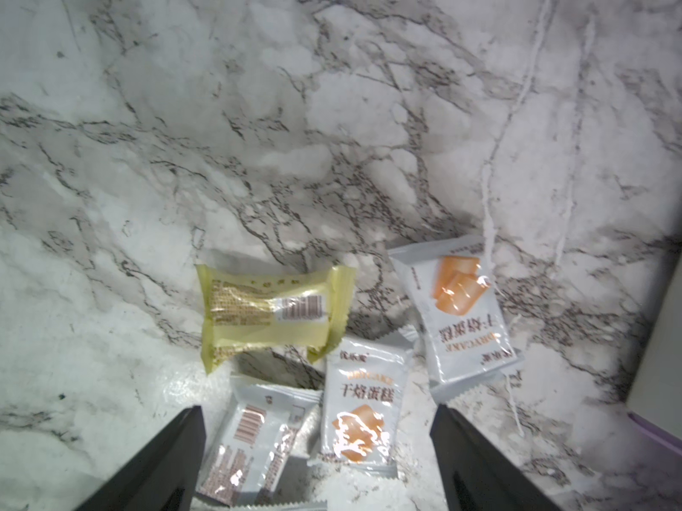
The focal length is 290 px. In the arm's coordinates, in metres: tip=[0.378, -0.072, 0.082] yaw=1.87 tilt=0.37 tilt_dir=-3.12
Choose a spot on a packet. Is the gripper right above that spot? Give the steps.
Packet: at (264, 311)
Where the gripper would land: (302, 349)
Error right in the image ≈ -0.020 m
Error up in the image ≈ 0.021 m
Image right, in the arm's axes = (cos(yaw), sin(yaw)) = (cos(1.87), sin(1.87)) = (-0.295, 0.956)
Image up, in the arm's axes = (-sin(yaw), cos(yaw)) = (-0.956, -0.295)
Move = error right × image right + error up × image up = -0.020 × (-0.295, 0.956) + 0.021 × (-0.956, -0.295) = (-0.014, -0.025) m
Goal = tip + move = (0.378, -0.072) + (-0.014, -0.025) = (0.364, -0.097) m
Distance to move = √((-0.014)² + (-0.025)²) = 0.029 m
Lined up (within 0.02 m)? 0.029 ≥ 0.02, so no
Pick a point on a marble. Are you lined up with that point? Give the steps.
Marble: at (122, 141)
Where the gripper would land: (302, 349)
Error right in the image ≈ -0.092 m
Error up in the image ≈ 0.103 m
Image right, in the arm's axes = (cos(yaw), sin(yaw)) = (cos(1.87), sin(1.87)) = (-0.295, 0.956)
Image up, in the arm's axes = (-sin(yaw), cos(yaw)) = (-0.956, -0.295)
Move = error right × image right + error up × image up = -0.092 × (-0.295, 0.956) + 0.103 × (-0.956, -0.295) = (-0.071, -0.118) m
Goal = tip + move = (0.378, -0.072) + (-0.071, -0.118) = (0.307, -0.190) m
Distance to move = √((-0.071)² + (-0.118)²) = 0.138 m
Lined up (within 0.02 m)? 0.138 ≥ 0.02, so no
